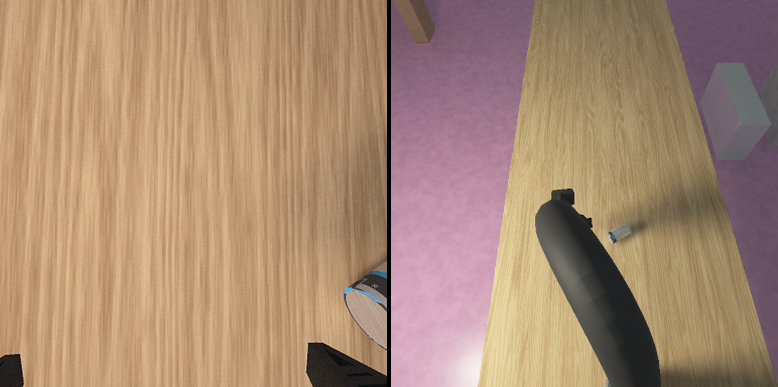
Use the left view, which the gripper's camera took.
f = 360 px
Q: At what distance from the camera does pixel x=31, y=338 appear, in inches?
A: Estimated at 5.8 inches.
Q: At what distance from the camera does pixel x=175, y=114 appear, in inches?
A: Estimated at 6.7 inches.
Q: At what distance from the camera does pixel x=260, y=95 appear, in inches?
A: Estimated at 7.1 inches.
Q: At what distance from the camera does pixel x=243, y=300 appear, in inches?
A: Estimated at 6.6 inches.
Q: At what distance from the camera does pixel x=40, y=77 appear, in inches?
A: Estimated at 6.2 inches.
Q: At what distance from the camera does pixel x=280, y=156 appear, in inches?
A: Estimated at 7.1 inches.
